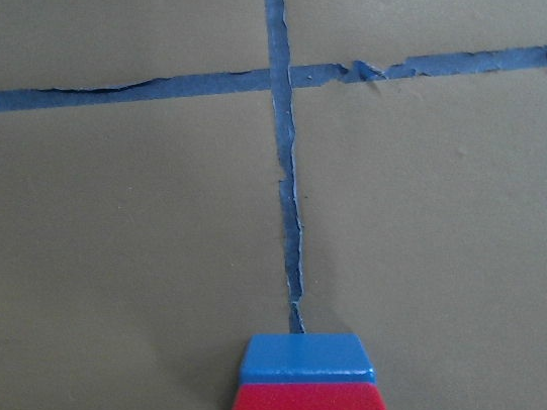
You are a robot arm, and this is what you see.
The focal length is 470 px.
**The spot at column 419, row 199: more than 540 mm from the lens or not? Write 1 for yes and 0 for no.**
0

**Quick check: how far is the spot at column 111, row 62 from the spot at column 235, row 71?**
approximately 58 mm

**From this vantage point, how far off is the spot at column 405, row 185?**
approximately 218 mm

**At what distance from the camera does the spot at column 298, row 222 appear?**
approximately 218 mm

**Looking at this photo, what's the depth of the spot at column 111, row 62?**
approximately 223 mm

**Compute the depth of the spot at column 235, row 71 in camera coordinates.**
approximately 221 mm

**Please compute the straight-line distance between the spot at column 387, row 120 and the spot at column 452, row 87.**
approximately 34 mm

